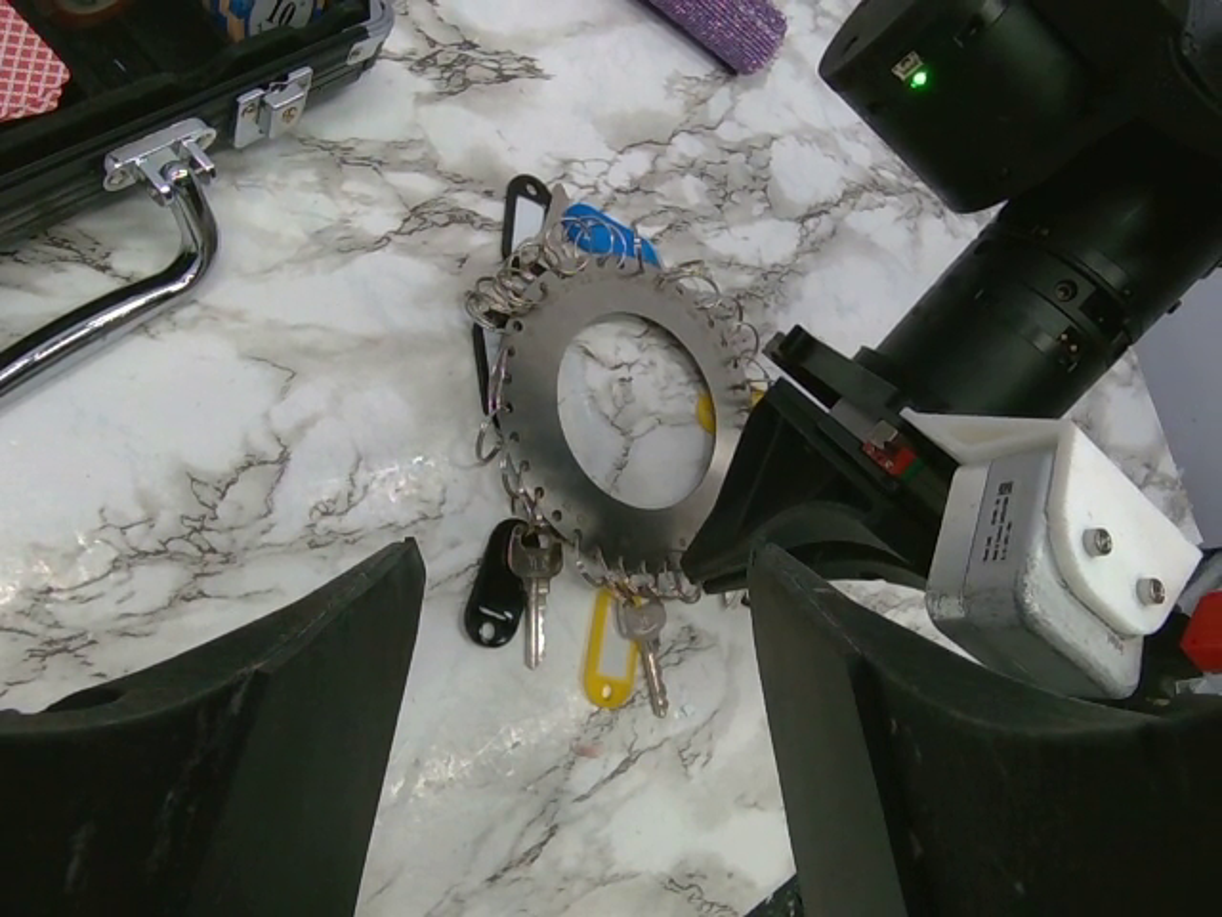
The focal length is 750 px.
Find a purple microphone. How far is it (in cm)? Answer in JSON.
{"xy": [739, 29], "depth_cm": 39.2}
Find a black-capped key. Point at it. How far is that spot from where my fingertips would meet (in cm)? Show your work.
Where the fingertips would meet: at (584, 562), depth ≈ 14.9 cm
Black-capped key: at (493, 612), depth ≈ 26.9 cm
Forward = object depth - fingertip depth = 26.9 - 14.9 = 12.0 cm
Right of the fingertips ≈ -3.8 cm
Down from the fingertips ≈ 3.3 cm
Distance = √(forward² + right² + down²) = √(12.0² + (-3.8)² + 3.3²) = 13.0 cm
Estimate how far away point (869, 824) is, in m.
0.08
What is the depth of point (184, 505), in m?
0.23
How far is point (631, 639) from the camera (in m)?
0.30
